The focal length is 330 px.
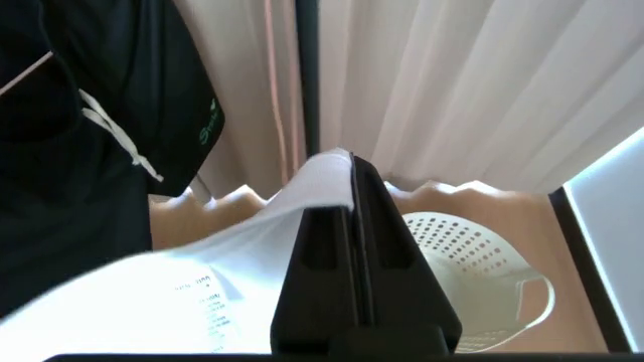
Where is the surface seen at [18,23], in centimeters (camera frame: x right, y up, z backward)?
(-33.2, 17.3, -35.4)

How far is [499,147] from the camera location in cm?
110.8

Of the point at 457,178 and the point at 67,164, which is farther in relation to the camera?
the point at 457,178

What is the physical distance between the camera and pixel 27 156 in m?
0.383

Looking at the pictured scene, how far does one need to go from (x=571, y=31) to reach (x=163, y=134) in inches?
34.54

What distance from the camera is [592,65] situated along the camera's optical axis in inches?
31.35

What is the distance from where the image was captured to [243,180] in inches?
51.77

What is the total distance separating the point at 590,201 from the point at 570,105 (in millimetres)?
491

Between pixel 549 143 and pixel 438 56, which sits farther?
pixel 549 143

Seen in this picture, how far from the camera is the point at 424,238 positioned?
1157 millimetres

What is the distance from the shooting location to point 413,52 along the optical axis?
2.570 feet

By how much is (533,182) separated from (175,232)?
1.479m

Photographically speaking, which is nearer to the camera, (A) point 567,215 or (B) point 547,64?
(B) point 547,64

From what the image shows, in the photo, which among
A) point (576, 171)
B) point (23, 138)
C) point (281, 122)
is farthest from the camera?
point (576, 171)

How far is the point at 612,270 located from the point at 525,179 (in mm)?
412

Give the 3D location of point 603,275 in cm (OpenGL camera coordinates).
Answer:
(100.2, -33.3, -114.6)

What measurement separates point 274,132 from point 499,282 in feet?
2.797

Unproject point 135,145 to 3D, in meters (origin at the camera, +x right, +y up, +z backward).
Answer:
(-0.294, 0.057, -0.514)

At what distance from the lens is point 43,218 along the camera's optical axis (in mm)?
432

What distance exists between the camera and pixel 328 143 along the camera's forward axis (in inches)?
43.52

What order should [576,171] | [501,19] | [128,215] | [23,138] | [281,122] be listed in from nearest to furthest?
1. [23,138]
2. [128,215]
3. [501,19]
4. [281,122]
5. [576,171]

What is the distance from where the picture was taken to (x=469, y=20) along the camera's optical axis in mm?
702

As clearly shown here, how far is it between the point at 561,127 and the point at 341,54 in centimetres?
74.7
